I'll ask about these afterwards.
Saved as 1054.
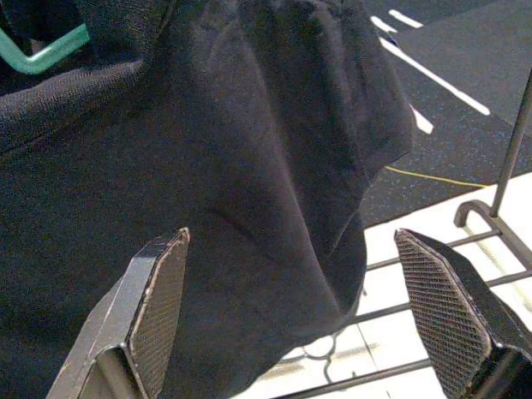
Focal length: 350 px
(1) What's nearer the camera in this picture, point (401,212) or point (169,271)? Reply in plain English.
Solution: Point (169,271) sits closer.
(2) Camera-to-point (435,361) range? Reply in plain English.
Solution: I'd estimate 8.7 centimeters.
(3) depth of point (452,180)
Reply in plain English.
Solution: It's 94.8 centimeters away.
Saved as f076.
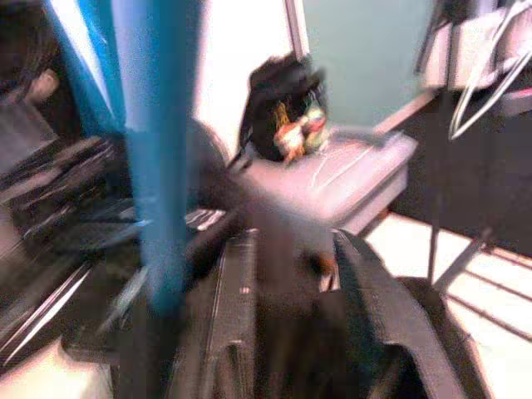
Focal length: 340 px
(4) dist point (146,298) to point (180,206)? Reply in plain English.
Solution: Just about 2.5 centimeters.
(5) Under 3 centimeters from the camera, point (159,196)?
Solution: No
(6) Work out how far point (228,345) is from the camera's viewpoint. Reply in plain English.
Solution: Approximately 6.5 centimeters.
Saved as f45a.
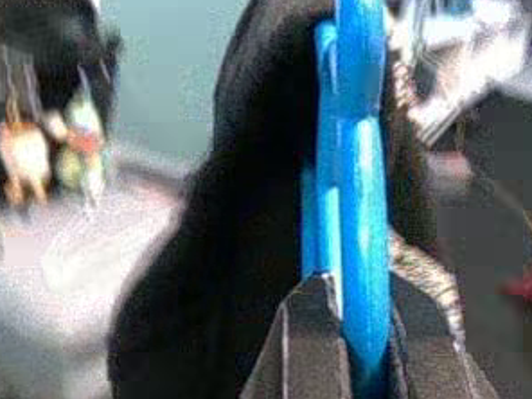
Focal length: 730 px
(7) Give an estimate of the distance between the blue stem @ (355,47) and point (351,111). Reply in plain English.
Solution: Close to 0.8 centimeters.
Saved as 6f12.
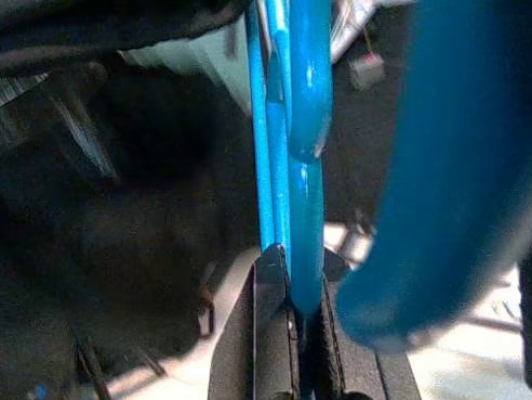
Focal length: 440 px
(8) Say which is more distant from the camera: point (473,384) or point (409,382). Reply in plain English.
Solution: Point (473,384), it's more distant.
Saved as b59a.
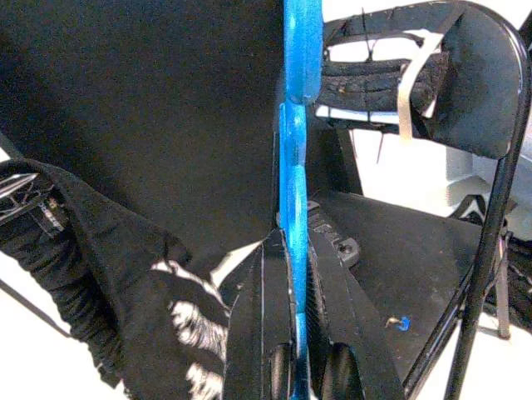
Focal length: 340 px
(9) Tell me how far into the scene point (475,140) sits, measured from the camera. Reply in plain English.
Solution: Estimated at 45.0 centimeters.
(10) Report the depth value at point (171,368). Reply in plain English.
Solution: About 31.0 centimeters from the camera.
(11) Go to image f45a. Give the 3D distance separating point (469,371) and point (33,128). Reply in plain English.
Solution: They're about 105.9 centimeters apart.
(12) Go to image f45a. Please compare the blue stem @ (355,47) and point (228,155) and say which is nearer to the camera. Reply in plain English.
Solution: It's the blue stem @ (355,47).
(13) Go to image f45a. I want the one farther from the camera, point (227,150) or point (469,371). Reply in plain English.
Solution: Point (227,150) is more distant.
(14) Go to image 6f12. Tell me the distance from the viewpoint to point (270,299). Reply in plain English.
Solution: Depth: 7.9 centimeters.
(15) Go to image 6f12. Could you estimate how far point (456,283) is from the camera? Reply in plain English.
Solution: Its depth is about 7.7 centimeters.
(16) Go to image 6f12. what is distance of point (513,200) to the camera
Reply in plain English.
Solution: It's about 7.4 centimeters away.
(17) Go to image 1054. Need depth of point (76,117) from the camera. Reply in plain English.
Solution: I'd estimate 12.2 centimeters.
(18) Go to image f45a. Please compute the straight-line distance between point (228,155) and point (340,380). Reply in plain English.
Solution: Best guess: 6.2 centimeters.
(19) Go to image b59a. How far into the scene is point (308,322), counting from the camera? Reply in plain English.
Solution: It's roughly 7.9 centimeters from the lens.
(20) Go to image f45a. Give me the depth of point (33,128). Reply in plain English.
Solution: I'd say 106.7 centimeters.
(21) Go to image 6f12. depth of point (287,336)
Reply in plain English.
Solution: Depth: 7.3 centimeters.
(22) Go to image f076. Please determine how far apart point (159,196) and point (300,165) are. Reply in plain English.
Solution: About 99.8 centimeters.
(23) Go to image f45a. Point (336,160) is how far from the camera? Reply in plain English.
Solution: Roughly 9.8 centimeters from the viewpoint.
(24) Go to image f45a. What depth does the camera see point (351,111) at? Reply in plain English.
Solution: 9.4 centimeters from the camera.
